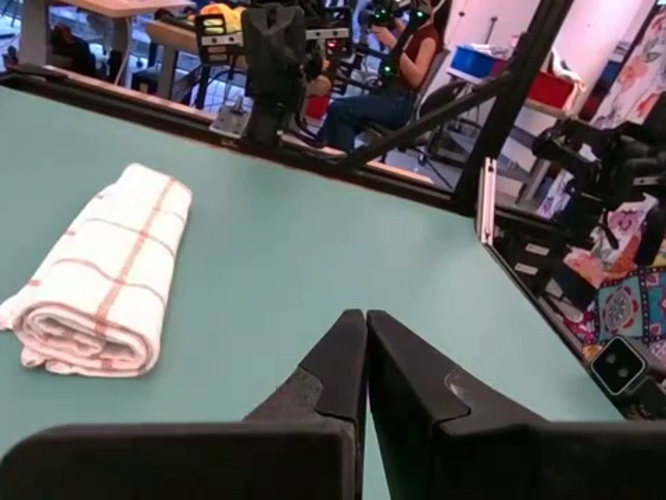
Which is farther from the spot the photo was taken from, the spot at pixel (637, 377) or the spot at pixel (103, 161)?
My answer is the spot at pixel (103, 161).
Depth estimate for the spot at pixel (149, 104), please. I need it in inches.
Roughly 29.9 in from the viewpoint.
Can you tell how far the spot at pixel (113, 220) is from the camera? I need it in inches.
Looks like 13.9 in.
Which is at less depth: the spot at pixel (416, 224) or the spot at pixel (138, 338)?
It's the spot at pixel (138, 338).
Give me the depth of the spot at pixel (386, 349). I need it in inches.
The spot at pixel (386, 349) sits about 3.3 in away.
